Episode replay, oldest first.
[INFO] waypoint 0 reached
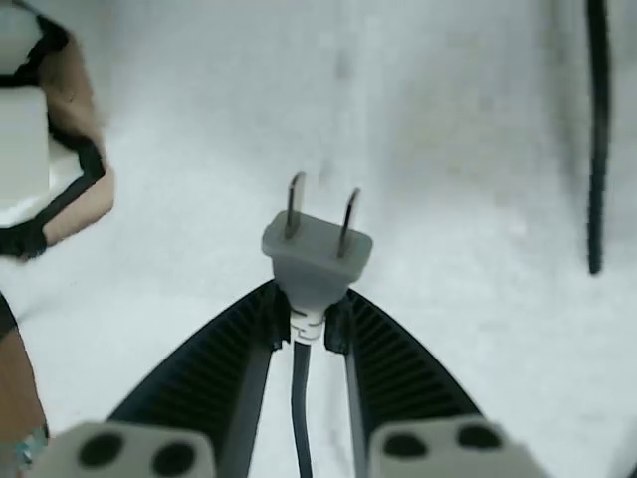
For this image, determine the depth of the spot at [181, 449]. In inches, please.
2.8
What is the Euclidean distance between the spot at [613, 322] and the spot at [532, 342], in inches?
1.0
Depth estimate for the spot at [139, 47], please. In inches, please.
6.3
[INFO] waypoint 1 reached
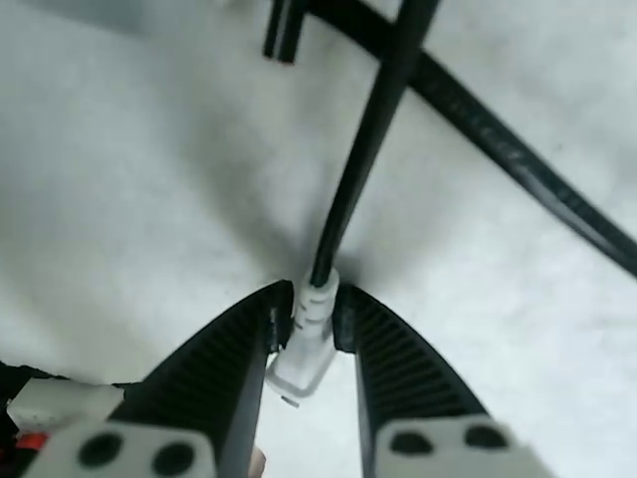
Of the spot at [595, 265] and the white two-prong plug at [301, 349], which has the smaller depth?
spot at [595, 265]
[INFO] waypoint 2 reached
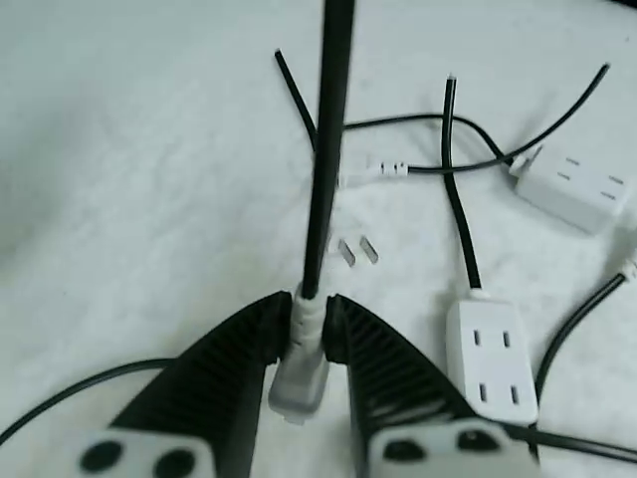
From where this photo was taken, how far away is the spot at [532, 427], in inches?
7.2
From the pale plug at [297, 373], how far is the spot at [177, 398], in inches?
1.9
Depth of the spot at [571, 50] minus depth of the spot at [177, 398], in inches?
9.1
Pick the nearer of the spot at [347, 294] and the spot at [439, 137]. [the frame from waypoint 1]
spot at [439, 137]
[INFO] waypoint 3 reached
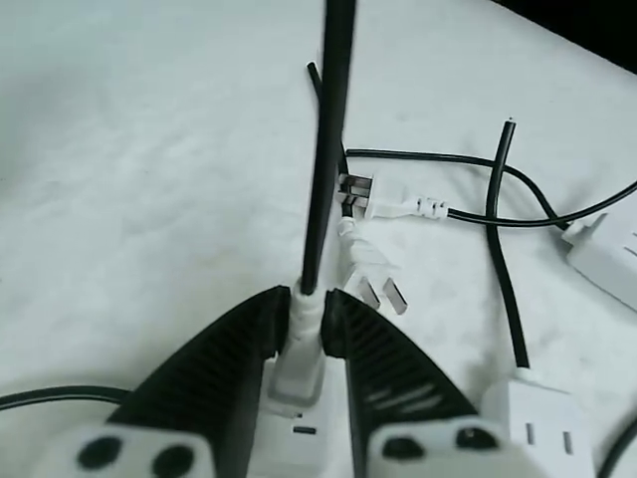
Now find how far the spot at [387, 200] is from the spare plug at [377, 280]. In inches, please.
1.9
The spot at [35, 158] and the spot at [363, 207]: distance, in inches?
6.7
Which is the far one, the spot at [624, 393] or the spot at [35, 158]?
spot at [35, 158]
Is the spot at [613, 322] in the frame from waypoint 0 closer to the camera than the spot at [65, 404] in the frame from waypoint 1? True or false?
True
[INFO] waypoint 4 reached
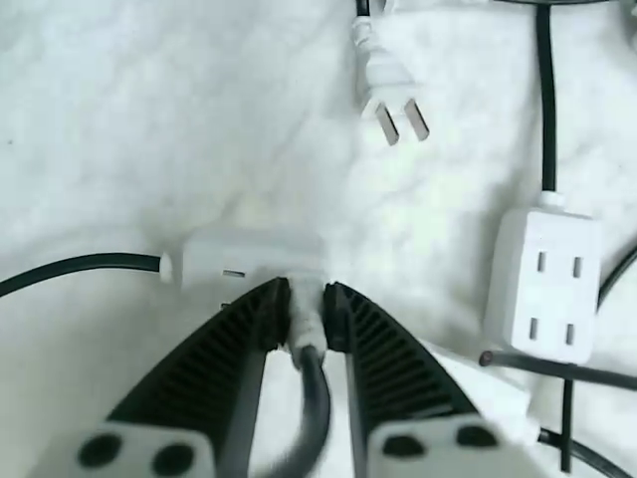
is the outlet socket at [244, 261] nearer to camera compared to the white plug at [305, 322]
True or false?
False
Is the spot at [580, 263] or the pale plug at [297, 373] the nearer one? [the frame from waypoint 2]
pale plug at [297, 373]
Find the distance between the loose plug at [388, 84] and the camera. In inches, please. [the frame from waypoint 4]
5.7
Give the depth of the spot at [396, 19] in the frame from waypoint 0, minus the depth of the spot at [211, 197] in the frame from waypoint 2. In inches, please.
-5.4
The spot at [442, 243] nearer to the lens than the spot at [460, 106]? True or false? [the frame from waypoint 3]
True
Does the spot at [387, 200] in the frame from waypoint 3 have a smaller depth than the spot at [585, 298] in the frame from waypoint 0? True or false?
False
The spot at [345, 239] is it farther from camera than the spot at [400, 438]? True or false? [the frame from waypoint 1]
True
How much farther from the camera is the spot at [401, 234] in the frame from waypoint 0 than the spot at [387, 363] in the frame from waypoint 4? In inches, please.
2.3
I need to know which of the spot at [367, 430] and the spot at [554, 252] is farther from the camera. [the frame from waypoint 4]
spot at [554, 252]
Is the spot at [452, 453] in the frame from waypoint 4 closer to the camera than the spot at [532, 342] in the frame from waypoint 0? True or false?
True
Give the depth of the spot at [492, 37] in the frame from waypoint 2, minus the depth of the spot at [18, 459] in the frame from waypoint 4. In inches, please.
6.8
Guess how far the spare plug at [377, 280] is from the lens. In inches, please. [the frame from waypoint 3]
7.3
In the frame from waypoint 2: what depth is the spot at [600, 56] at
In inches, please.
12.4
